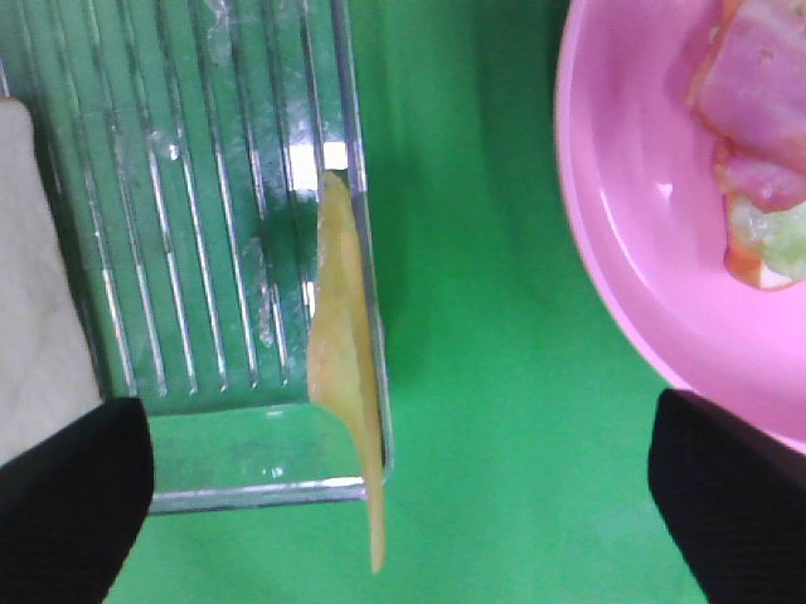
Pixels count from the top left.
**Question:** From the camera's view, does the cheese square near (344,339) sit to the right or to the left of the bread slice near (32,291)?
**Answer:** right

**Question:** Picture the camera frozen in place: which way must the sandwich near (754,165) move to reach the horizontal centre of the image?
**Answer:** left

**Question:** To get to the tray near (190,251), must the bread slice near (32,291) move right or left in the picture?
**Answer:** right

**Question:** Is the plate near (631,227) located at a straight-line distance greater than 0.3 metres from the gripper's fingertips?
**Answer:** no

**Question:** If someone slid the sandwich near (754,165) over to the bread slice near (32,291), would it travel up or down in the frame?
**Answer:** down

